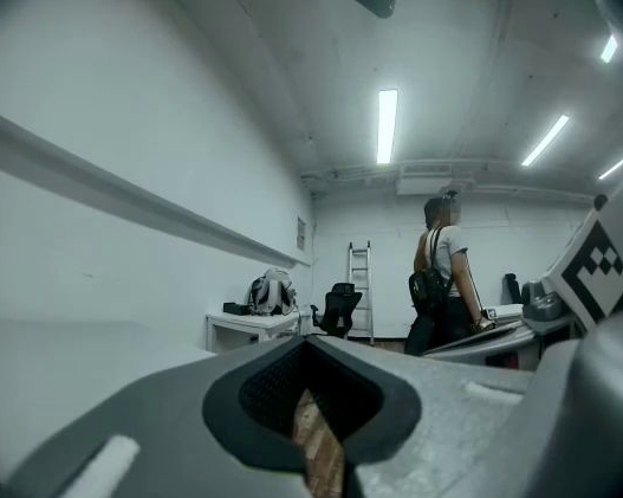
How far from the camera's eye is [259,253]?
1966 mm

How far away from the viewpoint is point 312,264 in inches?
134.26

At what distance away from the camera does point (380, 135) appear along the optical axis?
72.32 inches

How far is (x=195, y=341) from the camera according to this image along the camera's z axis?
107.8 cm

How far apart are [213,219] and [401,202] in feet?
10.922

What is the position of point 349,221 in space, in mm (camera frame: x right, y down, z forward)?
(747, -535, 3465)

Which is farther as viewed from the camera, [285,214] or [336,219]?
[336,219]

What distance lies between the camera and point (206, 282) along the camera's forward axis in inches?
49.09

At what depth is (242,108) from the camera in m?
1.500

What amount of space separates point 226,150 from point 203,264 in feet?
3.230

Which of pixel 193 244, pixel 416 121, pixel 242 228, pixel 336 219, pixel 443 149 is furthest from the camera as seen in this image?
pixel 336 219

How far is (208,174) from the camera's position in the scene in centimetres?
116.2

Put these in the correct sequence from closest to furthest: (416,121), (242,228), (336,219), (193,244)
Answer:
(193,244)
(242,228)
(416,121)
(336,219)

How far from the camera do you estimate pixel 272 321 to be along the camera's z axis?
49.35 inches

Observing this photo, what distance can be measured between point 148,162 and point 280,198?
5.466 feet

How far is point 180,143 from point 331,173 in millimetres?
2493

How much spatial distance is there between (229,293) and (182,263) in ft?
1.802

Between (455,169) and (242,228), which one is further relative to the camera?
(455,169)

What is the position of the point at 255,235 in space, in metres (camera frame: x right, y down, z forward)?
(-0.558, -0.131, 1.737)

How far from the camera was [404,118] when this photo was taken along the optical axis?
1.975 meters

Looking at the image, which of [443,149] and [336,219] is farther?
[336,219]

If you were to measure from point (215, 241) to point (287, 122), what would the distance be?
177.6 cm

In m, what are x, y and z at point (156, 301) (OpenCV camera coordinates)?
(-0.937, 0.323, 0.847)
